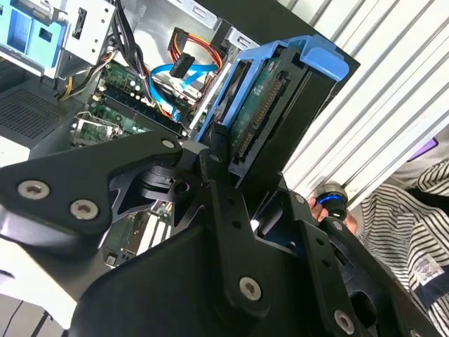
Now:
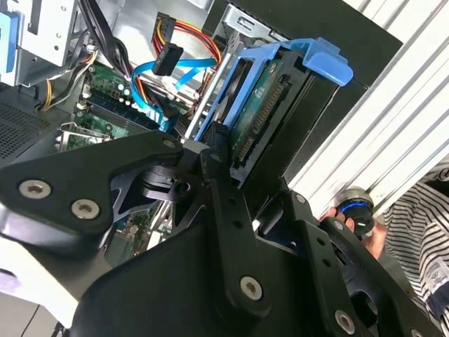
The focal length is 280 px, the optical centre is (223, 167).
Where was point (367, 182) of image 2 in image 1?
[343, 178]
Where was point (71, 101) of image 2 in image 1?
[86, 93]
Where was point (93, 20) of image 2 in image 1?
[120, 27]
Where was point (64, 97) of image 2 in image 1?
[81, 89]
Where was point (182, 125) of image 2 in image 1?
[186, 119]
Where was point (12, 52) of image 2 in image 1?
[57, 52]
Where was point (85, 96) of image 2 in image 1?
[101, 89]
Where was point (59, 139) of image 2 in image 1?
[74, 126]
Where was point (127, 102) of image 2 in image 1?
[137, 97]
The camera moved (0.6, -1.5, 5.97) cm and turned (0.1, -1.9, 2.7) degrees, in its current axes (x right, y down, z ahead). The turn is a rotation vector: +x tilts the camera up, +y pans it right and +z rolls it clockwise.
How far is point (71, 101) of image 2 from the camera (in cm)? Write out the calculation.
Same point in image 1: (86, 93)
Lens distortion: small
Without the rotation = (86, 93) rotated by (-0.1, 1.9, -2.7) degrees = (94, 101)
Parallax in x = 94 − 71 = 23 px
Pixels from centre = 94 − 223 = -129 px
Depth = (focal length × move right − pixels from centre × move ahead) ÷ parallax = (280 × 0.6 − (-129) × 5.97) ÷ 23 = (168 − (-770.13)) ÷ 23 = 938.13 ÷ 23 = 40.8 cm
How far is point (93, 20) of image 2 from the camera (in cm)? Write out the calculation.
Same point in image 1: (120, 27)
Lens distortion: small
Without the rotation = (120, 27) rotated by (-0.1, 1.9, -2.7) degrees = (124, 34)
Parallax in x = 124 − 93 = 31 px
Pixels from centre = 124 − 223 = -99 px
Depth = (focal length × move right − pixels from centre × move ahead) ÷ parallax = (280 × 0.6 − (-99) × 5.97) ÷ 31 = (168 − (-591.03)) ÷ 31 = 759.03 ÷ 31 = 24.5 cm
